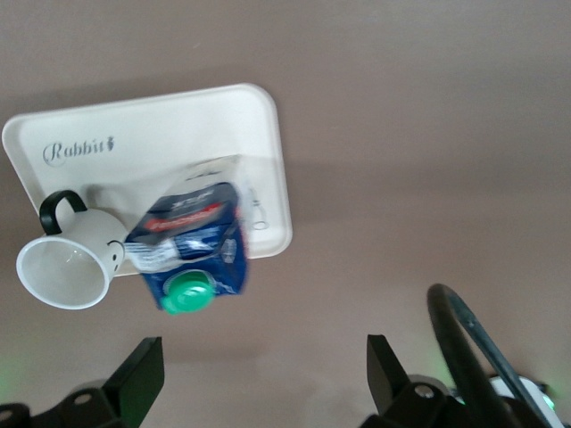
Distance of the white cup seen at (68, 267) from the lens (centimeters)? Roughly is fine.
It's about 43 cm away.

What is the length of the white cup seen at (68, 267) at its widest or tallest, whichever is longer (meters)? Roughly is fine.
It comes to about 0.12 m.

